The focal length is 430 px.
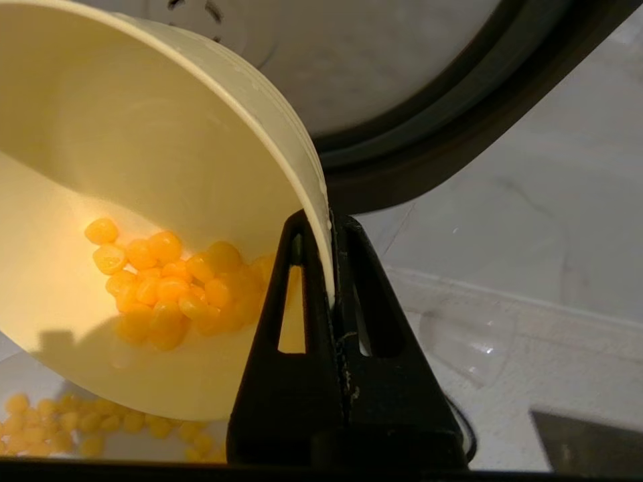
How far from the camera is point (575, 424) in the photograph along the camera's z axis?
17.20 inches

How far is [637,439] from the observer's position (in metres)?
0.45

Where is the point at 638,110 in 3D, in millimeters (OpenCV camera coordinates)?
(239, -99, 347)

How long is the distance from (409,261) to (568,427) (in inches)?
8.51

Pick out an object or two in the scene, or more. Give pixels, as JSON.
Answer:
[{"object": "pale yellow bowl", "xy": [53, 134]}]

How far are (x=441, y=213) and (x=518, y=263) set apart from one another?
0.10 meters

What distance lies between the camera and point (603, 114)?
0.35 meters

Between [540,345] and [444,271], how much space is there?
0.475 feet

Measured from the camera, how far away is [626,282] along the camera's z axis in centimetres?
44.6

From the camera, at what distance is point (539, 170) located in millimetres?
385

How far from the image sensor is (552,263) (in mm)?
441

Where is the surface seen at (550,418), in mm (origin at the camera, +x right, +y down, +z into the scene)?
(219, 171, 432)

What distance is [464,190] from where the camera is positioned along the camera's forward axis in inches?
15.85

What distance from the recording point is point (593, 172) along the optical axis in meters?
0.38

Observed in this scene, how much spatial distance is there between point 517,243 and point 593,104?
0.14m
